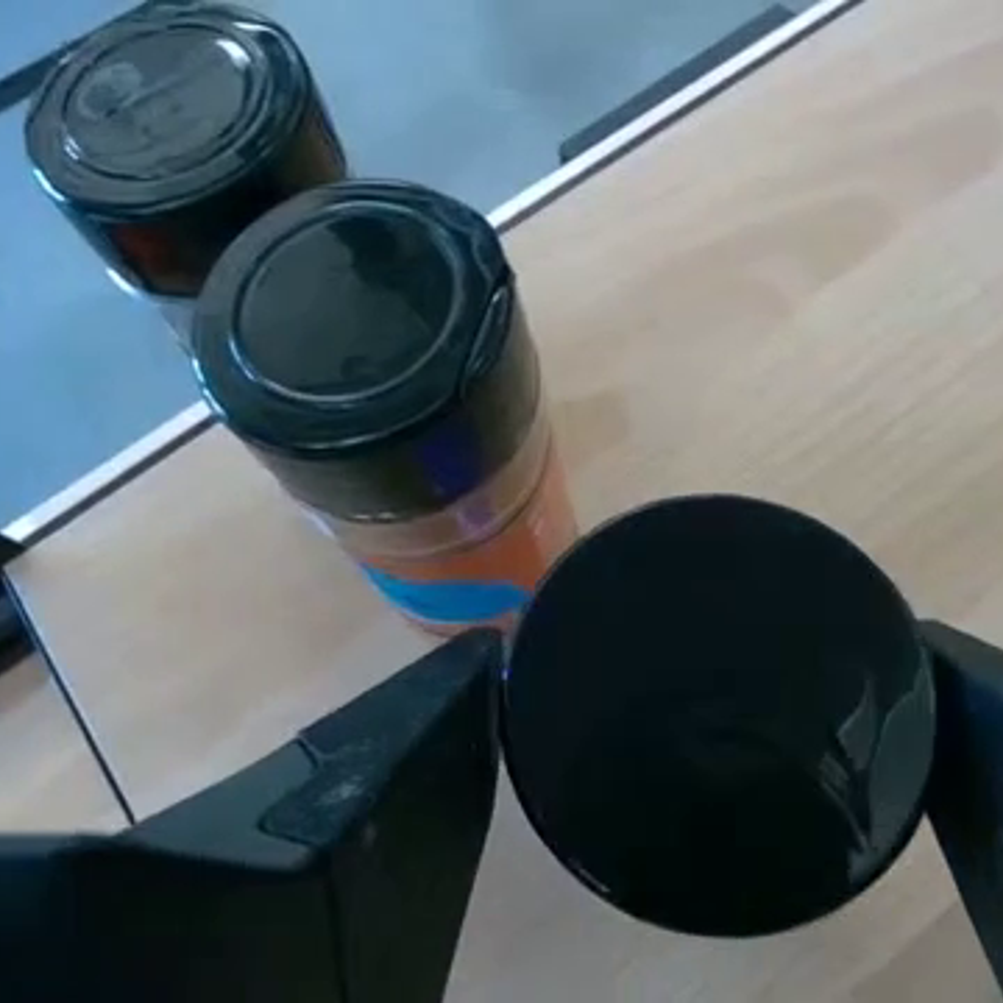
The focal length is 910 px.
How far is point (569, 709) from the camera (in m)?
0.087
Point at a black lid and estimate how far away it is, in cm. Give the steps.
Position in the image: (363, 349)
Opposite edges: (310, 193), (416, 513)
Apparent span = √((416 − 310)² + (513 − 193)²) = 337 px
Actual span ≈ 4.6 cm
Depth = focal length × actual span ÷ apparent span = 910 × 4.6 ÷ 337 = 12.4 cm
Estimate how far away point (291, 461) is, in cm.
11.3
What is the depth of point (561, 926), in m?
0.183
